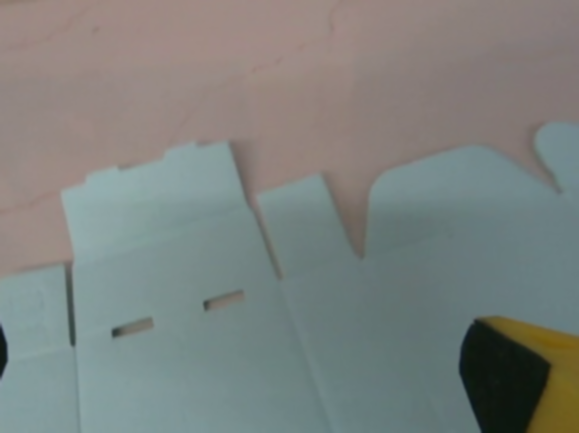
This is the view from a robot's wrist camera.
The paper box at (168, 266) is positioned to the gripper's left.
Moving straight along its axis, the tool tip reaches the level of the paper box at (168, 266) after 12.3 centimetres.
